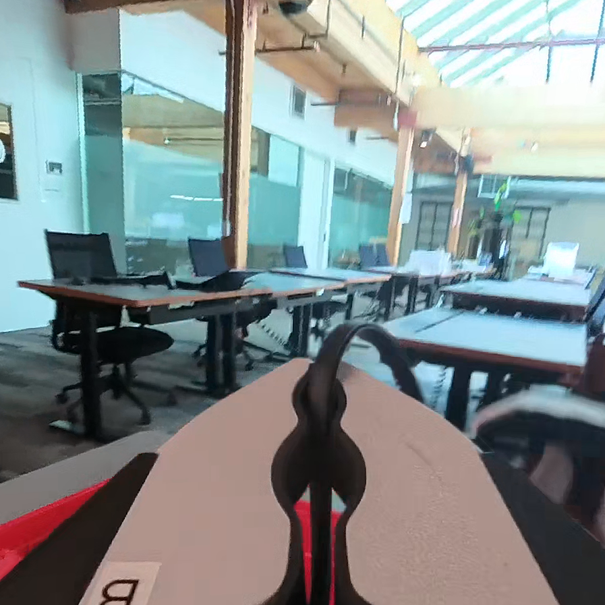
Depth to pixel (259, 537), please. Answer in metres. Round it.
Approximately 0.07 metres.
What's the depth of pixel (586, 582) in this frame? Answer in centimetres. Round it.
Approximately 6 centimetres.
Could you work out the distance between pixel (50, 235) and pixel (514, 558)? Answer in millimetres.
Approximately 3377 millimetres.
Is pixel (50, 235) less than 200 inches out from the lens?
Yes.
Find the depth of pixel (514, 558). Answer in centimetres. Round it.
Approximately 7 centimetres.
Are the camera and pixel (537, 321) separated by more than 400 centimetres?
No.
